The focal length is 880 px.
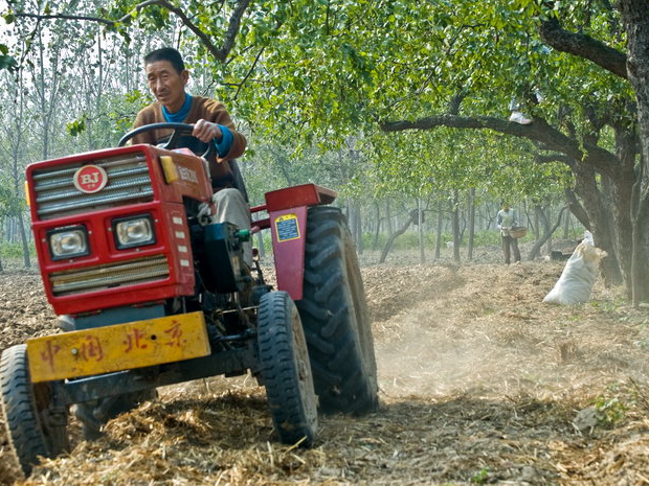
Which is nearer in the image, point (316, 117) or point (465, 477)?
point (465, 477)

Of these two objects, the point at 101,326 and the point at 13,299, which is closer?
the point at 101,326

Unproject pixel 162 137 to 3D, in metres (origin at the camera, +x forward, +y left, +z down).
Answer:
(5.63, 1.03, -0.67)

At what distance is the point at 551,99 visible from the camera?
12.2 m

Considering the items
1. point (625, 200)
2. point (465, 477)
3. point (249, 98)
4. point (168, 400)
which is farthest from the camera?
point (625, 200)

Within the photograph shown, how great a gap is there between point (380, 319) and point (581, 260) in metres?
3.63

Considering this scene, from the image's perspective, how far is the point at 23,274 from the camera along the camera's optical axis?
2981cm

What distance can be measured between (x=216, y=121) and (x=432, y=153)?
1375cm

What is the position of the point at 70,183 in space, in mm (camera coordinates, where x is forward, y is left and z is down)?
(4396, 1257, -296)

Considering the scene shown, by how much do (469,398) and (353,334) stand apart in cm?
136

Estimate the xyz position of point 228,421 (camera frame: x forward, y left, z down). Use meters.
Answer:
(5.20, 0.56, 1.05)

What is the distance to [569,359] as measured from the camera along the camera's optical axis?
8112 mm

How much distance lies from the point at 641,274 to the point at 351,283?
24.0 ft

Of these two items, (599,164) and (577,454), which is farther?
(599,164)

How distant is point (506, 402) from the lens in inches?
235

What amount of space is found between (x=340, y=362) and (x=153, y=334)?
150 cm

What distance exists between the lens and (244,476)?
12.8 ft

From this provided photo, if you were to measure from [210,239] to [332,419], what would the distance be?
58.3 inches

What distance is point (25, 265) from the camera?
37480mm

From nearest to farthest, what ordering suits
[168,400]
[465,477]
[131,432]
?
[465,477]
[131,432]
[168,400]

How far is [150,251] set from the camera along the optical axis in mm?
4308

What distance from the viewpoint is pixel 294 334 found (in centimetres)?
464

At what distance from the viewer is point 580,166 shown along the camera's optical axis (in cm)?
1567
